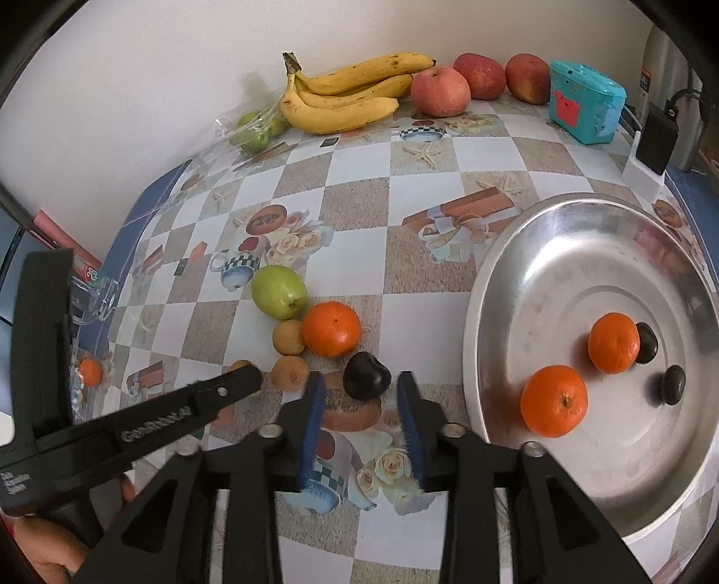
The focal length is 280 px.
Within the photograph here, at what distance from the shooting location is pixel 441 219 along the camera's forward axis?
0.663 feet

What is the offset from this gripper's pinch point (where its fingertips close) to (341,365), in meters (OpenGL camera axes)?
(-0.012, -0.001, -0.052)

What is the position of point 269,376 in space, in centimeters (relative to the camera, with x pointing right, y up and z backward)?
(-6.6, -5.0, -19.4)

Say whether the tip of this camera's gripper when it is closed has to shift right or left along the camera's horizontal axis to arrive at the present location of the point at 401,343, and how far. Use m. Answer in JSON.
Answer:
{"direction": "right", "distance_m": 0.027}

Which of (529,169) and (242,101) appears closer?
(529,169)

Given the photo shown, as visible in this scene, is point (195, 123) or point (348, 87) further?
point (195, 123)

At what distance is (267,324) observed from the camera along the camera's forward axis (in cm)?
21.3

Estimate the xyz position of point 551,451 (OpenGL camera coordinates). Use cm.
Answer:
(11.3, -8.3, -11.5)

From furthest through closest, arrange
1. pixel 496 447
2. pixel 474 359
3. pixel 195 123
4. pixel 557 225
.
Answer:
pixel 195 123
pixel 557 225
pixel 474 359
pixel 496 447

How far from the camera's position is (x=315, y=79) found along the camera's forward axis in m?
0.283

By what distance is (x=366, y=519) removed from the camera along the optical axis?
0.133 m

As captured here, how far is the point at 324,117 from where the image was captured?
0.285m

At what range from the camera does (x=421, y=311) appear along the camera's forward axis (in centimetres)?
17.9

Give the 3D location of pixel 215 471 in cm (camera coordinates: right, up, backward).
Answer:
(-4.0, -4.6, -6.1)

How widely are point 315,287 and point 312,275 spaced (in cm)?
1.2

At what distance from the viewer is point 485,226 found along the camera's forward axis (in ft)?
0.616

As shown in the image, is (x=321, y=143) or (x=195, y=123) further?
(x=195, y=123)

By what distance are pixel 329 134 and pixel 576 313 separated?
341 millimetres

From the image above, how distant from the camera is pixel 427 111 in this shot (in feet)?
0.848

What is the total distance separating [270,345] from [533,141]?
1.066 ft

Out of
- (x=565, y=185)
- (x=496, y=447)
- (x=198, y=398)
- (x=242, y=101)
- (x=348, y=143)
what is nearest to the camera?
(x=496, y=447)

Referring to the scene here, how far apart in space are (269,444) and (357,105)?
1.144ft

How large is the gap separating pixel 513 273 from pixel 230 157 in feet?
1.528

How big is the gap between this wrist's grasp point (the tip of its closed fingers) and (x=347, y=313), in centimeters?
5.2

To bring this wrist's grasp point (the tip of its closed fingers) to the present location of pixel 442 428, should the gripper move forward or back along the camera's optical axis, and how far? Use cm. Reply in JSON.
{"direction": "back", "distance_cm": 5.2}

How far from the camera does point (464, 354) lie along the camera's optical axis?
128 millimetres

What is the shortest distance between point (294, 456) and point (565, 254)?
0.670 ft
